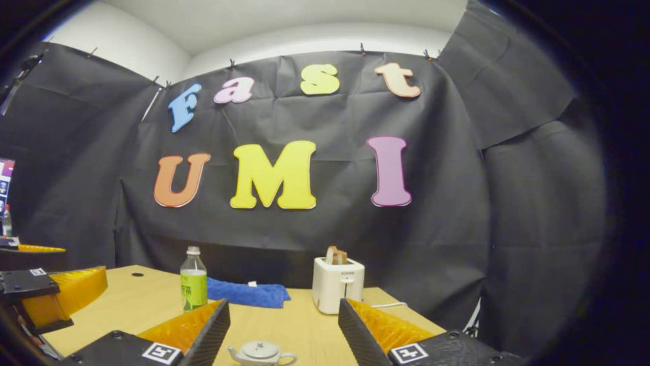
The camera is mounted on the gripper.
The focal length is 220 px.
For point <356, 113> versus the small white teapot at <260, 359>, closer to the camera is the small white teapot at <260, 359>.
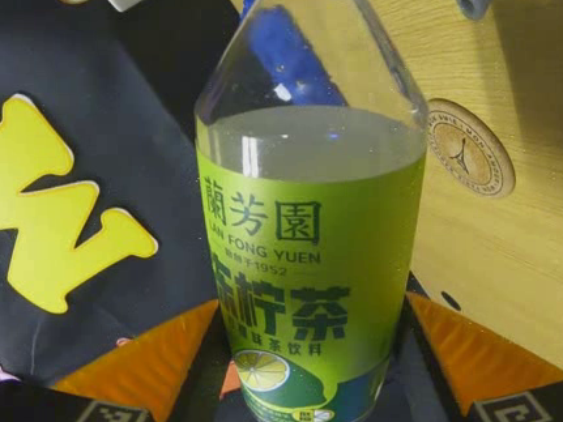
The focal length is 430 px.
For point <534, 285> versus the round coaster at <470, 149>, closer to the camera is the round coaster at <470, 149>.
